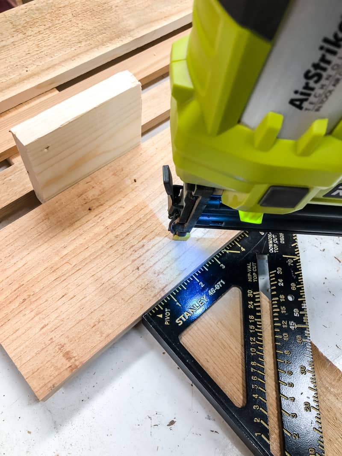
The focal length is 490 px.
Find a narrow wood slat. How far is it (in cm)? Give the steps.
Location: (155, 106)
Edges: (145, 132), (166, 79)
Apparent size = √((166 − 145)² + (132 − 79)²) = 57 px
Real size ≈ 6.4 cm
Depth = focal length × real size ÷ apparent size = 490 × 6.4 ÷ 57 = 55.0 cm
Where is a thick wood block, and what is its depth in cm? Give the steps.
Location: (80, 134)
Edges: (28, 172), (140, 90)
Apparent size = √((140 − 28)² + (172 − 90)²) = 139 px
Real size ≈ 13.0 cm
Depth = focal length × real size ÷ apparent size = 490 × 13.0 ÷ 139 = 45.8 cm
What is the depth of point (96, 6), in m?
0.580
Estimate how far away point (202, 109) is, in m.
0.297
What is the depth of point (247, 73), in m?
0.275
